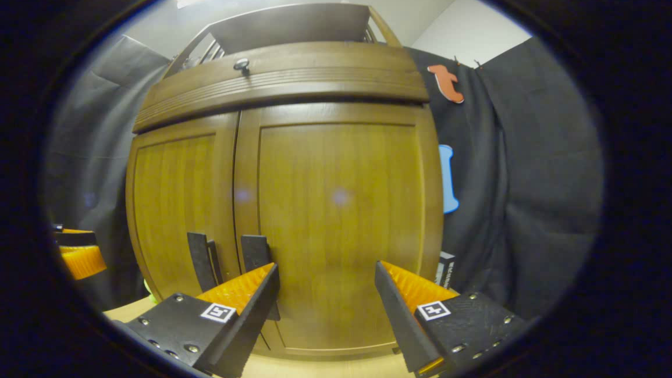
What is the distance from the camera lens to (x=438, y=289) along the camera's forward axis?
93 millimetres

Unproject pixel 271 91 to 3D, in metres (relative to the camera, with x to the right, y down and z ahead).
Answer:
(-0.087, -0.153, 0.215)

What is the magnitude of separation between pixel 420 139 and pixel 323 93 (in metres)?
0.148

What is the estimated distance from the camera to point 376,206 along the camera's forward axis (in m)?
0.225

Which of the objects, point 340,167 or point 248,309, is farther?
point 340,167

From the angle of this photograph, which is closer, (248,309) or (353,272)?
(248,309)

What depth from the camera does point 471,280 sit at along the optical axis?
0.731 meters

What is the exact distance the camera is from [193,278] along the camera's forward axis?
0.649ft

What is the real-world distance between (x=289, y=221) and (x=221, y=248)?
10.8 cm

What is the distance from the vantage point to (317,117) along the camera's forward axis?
0.223 meters

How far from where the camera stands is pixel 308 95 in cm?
21.9

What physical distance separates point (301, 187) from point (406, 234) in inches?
5.96

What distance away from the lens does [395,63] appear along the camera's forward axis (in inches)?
9.21

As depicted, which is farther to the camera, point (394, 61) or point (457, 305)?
point (394, 61)

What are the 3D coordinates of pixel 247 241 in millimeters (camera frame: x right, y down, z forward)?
(-100, 68, 189)

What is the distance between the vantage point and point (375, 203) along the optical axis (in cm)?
22.5

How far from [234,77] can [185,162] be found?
16.9 cm

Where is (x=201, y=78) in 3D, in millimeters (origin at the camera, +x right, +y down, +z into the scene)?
(-235, -223, 209)

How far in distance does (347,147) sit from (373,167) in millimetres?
43

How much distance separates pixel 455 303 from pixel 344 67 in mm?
325

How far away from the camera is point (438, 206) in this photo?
228mm
